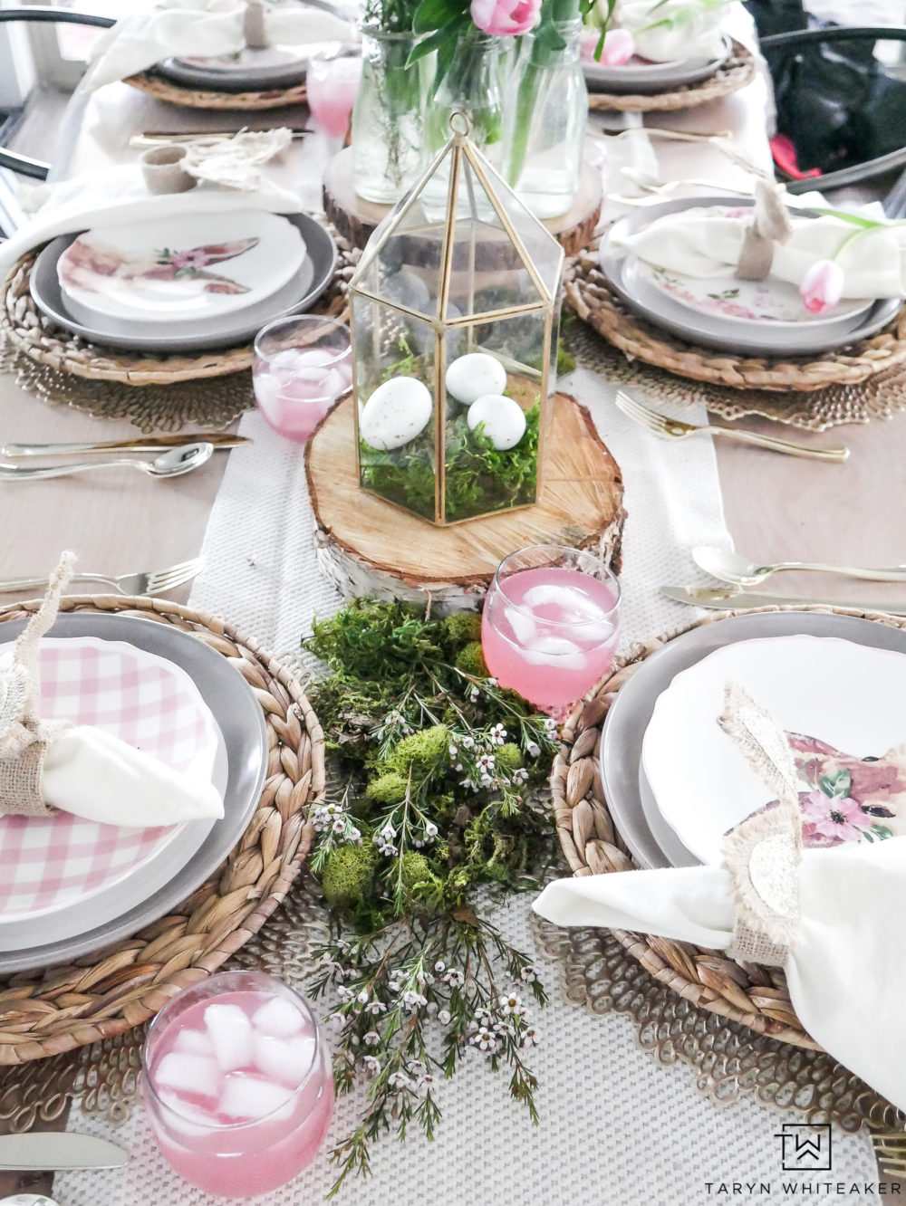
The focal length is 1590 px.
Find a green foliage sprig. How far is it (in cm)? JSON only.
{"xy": [422, 860], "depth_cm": 81.7}
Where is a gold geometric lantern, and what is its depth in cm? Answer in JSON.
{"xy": [455, 341], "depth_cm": 98.0}
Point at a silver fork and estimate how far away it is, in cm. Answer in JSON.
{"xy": [730, 433], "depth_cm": 115.3}
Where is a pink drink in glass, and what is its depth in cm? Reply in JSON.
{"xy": [236, 1083], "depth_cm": 73.8}
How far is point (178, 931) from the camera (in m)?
0.792
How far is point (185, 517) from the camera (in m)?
1.081
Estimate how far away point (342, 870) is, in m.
0.817
